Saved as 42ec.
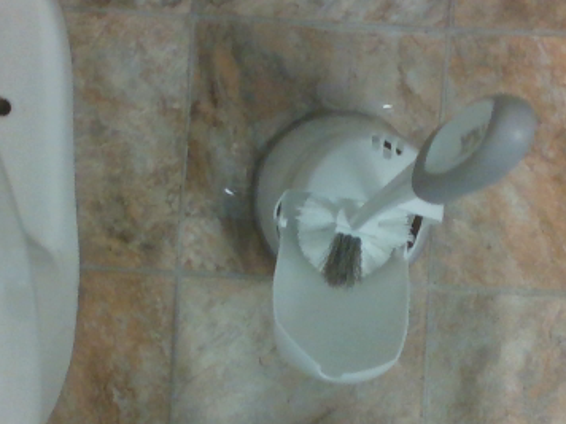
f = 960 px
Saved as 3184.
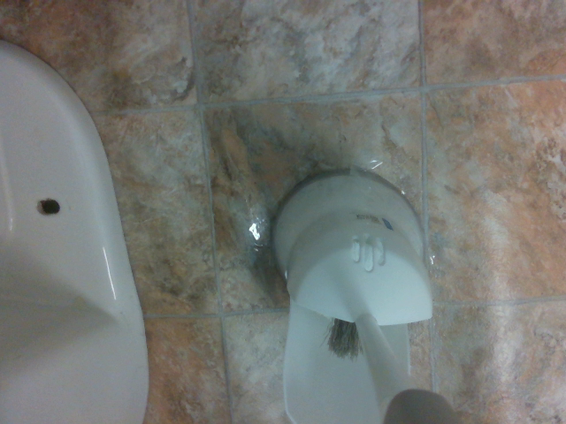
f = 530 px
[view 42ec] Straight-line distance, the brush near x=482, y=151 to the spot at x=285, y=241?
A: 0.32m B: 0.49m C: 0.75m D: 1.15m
A: 0.32m
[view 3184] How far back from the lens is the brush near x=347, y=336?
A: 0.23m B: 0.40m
B: 0.40m
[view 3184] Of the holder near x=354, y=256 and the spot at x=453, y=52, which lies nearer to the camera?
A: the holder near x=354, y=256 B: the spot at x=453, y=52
A: the holder near x=354, y=256
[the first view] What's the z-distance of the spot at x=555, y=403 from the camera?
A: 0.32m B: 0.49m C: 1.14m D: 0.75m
D: 0.75m
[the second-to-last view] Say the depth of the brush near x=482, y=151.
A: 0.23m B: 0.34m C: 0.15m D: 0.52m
B: 0.34m
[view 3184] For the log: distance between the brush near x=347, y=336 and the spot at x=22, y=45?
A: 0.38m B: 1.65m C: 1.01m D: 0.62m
A: 0.38m
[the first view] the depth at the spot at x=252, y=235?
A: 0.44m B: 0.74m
B: 0.74m
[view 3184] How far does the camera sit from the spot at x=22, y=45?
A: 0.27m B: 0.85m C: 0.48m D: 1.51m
C: 0.48m
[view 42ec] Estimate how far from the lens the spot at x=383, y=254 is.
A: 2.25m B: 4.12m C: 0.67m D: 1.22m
C: 0.67m
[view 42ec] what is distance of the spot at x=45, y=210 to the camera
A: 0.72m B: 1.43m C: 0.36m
A: 0.72m
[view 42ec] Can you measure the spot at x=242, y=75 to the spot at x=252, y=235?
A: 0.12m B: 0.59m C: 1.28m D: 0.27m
A: 0.12m
